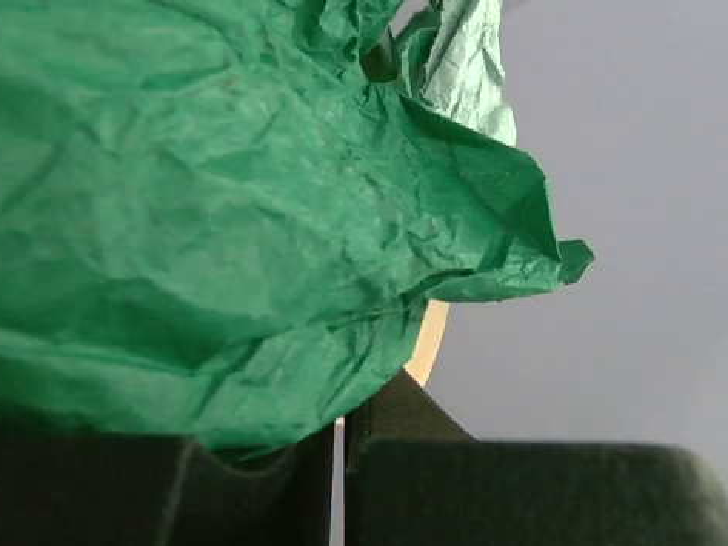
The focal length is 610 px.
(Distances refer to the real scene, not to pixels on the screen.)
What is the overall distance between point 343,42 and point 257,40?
15mm

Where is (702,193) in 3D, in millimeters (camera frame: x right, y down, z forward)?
(304, -72, 530)

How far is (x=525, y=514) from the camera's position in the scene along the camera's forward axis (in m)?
0.03

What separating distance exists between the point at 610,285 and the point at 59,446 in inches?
22.11

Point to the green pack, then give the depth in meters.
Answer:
(157, 140), 0.055 meters

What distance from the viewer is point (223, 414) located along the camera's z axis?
6.3 cm

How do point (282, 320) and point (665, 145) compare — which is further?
point (665, 145)

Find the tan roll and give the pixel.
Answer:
[427,339]

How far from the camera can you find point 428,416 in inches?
3.33

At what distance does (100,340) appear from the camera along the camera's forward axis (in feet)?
0.18

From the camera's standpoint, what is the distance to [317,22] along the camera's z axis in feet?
0.24

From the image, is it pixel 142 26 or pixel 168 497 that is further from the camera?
pixel 142 26

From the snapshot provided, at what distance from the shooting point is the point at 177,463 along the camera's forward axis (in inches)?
1.31

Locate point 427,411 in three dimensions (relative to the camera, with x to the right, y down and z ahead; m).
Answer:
(0.009, 0.020, 0.087)

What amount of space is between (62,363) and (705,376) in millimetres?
565

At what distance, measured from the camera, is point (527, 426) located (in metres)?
0.55

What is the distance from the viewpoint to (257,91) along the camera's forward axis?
0.215 ft

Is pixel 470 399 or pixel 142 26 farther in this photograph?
pixel 470 399

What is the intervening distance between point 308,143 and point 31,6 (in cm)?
3.1
